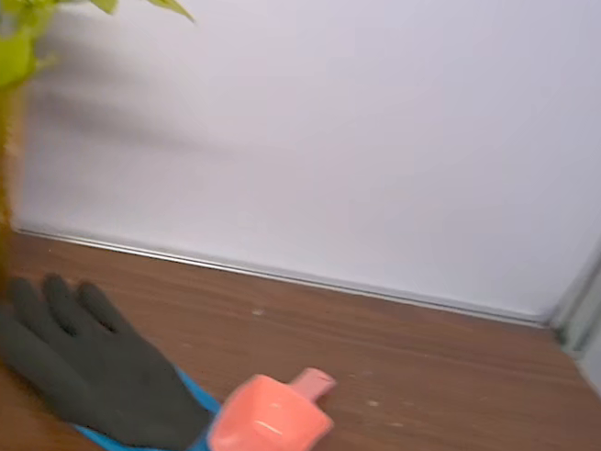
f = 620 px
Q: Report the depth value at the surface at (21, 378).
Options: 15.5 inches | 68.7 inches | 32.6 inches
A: 15.5 inches
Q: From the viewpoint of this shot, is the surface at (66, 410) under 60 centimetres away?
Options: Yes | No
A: Yes
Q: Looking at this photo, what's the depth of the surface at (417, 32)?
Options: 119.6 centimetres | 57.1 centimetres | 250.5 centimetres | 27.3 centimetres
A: 57.1 centimetres
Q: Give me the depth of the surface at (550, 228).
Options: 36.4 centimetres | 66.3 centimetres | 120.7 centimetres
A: 66.3 centimetres
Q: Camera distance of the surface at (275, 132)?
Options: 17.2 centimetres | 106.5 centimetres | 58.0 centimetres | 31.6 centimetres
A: 58.0 centimetres
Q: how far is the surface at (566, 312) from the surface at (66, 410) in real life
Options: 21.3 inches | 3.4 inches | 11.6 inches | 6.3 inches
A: 21.3 inches
